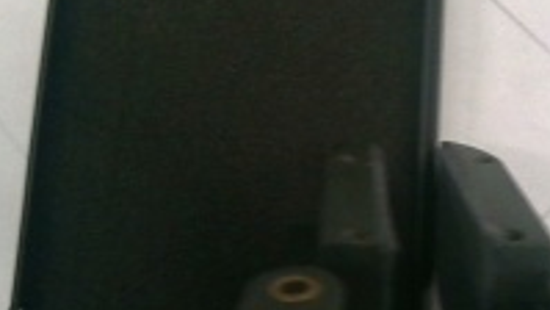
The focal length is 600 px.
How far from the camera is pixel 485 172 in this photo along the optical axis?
84 millimetres

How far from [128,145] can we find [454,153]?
0.182ft

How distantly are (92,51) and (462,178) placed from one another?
0.231 feet

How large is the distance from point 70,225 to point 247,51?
43 mm

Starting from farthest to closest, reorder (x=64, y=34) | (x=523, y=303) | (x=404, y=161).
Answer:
(x=64, y=34)
(x=404, y=161)
(x=523, y=303)

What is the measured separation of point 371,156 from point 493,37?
0.042 metres

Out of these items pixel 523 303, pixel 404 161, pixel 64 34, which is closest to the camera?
pixel 523 303

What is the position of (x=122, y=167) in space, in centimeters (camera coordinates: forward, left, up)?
(10.7, 2.6, -0.2)

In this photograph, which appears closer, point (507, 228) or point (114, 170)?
point (507, 228)

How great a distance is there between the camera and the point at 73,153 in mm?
111

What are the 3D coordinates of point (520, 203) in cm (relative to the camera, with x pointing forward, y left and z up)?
(7.6, -3.2, -0.6)

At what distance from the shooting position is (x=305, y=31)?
0.333 feet

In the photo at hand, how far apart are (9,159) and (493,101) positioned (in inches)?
4.03

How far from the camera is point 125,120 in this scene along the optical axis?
0.357ft

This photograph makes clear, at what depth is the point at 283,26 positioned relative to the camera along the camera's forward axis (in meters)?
0.102

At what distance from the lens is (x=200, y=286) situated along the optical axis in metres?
0.100

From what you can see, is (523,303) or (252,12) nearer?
(523,303)

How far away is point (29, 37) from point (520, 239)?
0.116 m

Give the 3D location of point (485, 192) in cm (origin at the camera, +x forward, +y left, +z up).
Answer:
(7.9, -2.9, -0.5)

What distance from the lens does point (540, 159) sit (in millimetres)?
108

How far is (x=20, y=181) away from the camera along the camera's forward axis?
13.4cm

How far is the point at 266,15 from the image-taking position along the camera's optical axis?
0.104m

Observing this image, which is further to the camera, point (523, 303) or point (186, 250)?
point (186, 250)
